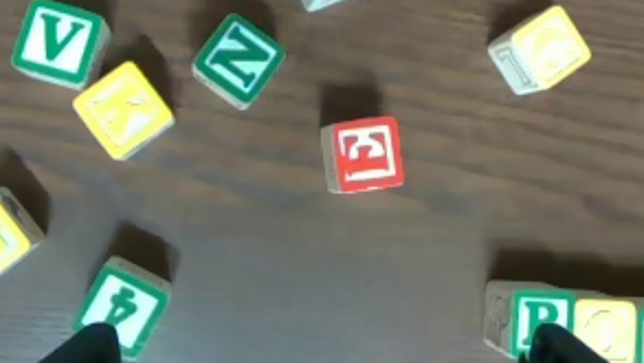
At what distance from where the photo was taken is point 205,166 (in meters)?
0.33

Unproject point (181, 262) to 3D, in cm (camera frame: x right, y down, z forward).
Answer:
(-6.4, 3.6, 32.8)

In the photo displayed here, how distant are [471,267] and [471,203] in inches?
1.20

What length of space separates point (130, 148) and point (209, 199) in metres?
0.05

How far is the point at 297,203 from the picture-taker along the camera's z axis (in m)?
0.34

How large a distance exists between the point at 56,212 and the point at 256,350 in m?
0.11

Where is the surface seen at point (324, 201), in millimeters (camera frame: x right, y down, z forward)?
(1, 9, 338)

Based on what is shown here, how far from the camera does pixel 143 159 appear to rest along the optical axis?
0.32m

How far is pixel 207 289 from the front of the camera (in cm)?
33.0

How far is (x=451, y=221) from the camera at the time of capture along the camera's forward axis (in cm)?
34.9

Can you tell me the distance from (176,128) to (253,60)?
5.3 centimetres

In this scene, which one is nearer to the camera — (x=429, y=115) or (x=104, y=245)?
(x=104, y=245)

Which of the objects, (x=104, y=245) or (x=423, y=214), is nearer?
(x=104, y=245)

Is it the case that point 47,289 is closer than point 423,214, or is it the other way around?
point 47,289

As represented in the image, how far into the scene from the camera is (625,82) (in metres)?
0.36

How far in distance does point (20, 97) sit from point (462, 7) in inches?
8.36

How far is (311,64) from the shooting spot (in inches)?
13.24

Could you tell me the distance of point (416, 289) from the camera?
346 millimetres

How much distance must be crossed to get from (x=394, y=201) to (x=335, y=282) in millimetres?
47

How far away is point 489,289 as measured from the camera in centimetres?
35.0

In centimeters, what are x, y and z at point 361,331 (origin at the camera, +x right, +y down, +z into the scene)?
(1.8, 6.9, 34.2)
